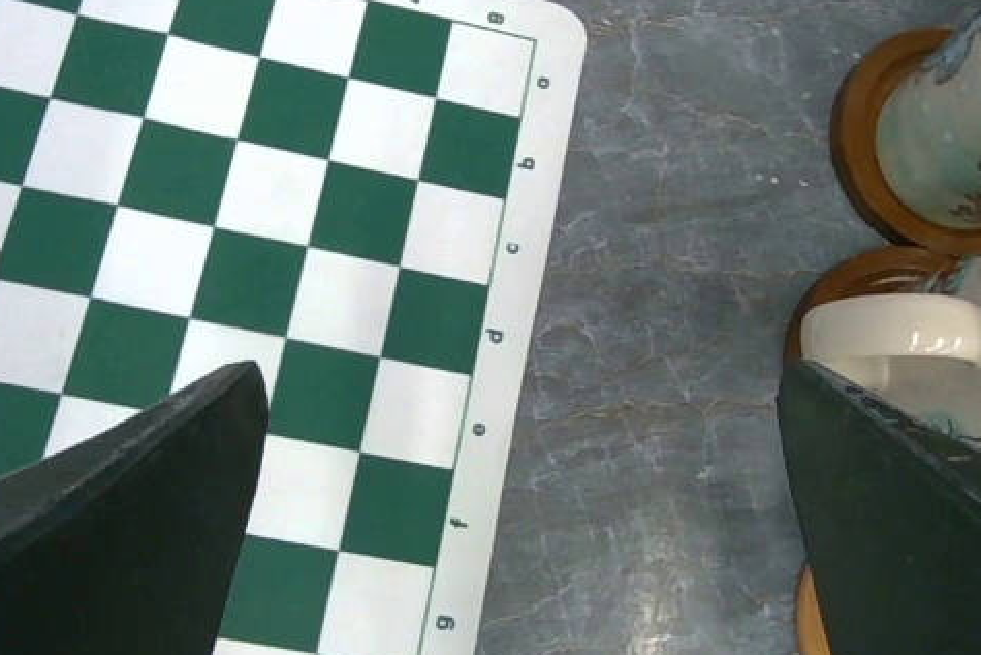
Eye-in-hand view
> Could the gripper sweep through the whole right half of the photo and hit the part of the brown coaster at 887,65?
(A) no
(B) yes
(B)
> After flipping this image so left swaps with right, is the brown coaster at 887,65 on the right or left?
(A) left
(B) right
(A)
